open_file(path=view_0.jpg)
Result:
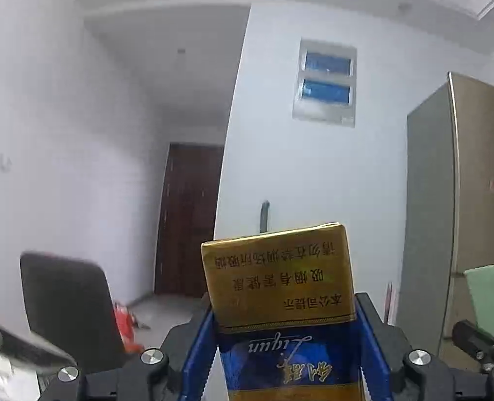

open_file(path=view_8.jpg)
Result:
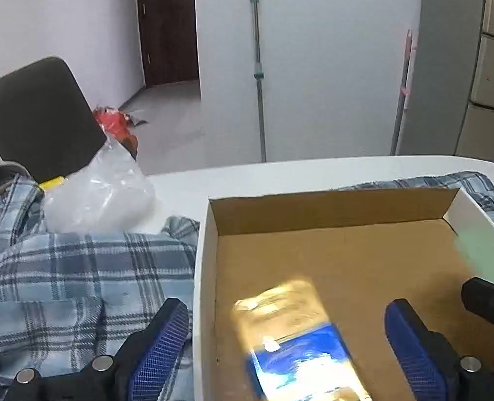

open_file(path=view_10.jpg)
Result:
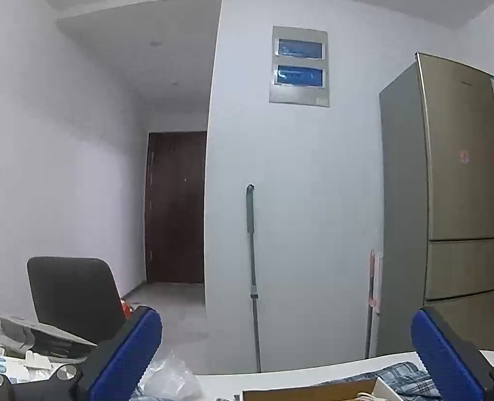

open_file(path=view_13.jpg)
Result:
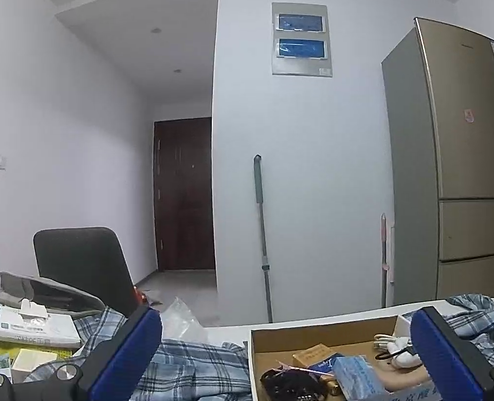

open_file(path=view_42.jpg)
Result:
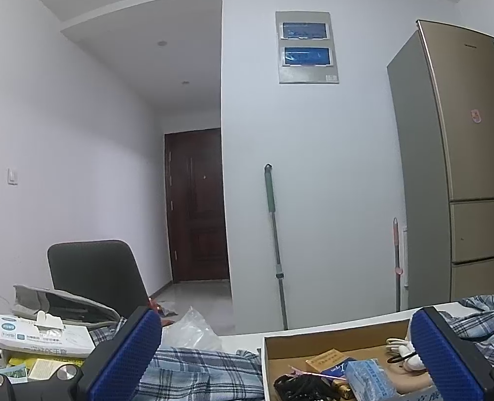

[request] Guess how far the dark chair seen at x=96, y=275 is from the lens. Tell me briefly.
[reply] Somewhere near 91 cm.
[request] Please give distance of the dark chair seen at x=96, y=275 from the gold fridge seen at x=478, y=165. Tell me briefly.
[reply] Straight line: 150 cm.
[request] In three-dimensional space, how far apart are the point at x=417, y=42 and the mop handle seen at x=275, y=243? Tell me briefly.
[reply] ~121 cm
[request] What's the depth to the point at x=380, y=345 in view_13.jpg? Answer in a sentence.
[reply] It's about 37 cm away.
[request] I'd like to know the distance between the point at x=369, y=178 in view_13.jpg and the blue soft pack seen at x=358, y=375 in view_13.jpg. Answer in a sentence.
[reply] It comes to 138 cm.
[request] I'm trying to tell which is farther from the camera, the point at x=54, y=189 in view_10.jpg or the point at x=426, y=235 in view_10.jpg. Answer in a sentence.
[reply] The point at x=54, y=189 in view_10.jpg lies farther out.
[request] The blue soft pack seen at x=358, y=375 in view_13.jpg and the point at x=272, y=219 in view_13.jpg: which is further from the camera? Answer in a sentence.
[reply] The point at x=272, y=219 in view_13.jpg is the more distant one.
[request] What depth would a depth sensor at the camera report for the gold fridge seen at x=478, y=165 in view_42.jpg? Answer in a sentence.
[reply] The depth is 96 cm.
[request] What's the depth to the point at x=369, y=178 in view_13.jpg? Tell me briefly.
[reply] Estimated at 150 cm.
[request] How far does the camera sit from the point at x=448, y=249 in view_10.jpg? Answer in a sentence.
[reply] The point at x=448, y=249 in view_10.jpg sits about 102 cm away.
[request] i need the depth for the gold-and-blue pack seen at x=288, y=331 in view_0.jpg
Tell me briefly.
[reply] Maybe 10 cm.
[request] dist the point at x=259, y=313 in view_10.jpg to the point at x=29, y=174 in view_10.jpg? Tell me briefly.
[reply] ~176 cm
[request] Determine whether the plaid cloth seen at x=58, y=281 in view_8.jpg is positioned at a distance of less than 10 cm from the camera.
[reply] No.
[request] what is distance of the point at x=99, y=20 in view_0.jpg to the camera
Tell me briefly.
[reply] 177 cm from the camera.
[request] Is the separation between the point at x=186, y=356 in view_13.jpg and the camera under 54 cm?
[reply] Yes.
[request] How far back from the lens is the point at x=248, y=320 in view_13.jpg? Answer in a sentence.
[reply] It's 149 cm away.
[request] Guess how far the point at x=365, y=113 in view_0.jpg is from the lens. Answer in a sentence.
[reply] It's 148 cm away.
